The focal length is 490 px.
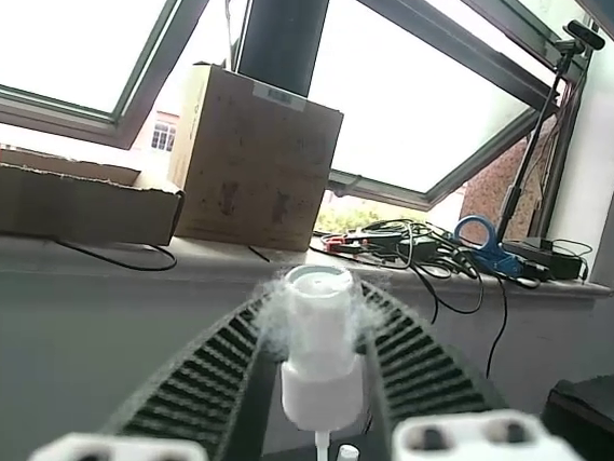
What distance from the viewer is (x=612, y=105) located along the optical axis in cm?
122.4

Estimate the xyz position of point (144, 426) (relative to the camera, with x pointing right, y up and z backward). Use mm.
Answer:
(-28, -34, -86)

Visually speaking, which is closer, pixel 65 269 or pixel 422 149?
pixel 65 269

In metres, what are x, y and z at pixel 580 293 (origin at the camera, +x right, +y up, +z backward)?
(0.634, -0.145, -1.127)

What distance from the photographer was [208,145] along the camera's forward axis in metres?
0.544

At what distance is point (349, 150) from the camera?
1.327 m

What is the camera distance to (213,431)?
87mm

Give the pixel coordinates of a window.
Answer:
(66,28)

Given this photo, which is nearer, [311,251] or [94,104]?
[311,251]

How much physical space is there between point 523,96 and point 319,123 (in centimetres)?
75.2

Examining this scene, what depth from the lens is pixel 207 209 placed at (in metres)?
0.562

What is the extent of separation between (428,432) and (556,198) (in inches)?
56.07

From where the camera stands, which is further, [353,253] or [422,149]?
[422,149]

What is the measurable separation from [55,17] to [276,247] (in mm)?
551

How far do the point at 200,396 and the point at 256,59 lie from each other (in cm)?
68.2

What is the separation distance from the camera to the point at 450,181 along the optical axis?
1592mm

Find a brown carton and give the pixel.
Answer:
[257, 160]

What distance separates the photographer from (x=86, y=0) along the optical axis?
0.786 metres

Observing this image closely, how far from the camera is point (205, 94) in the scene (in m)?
0.529
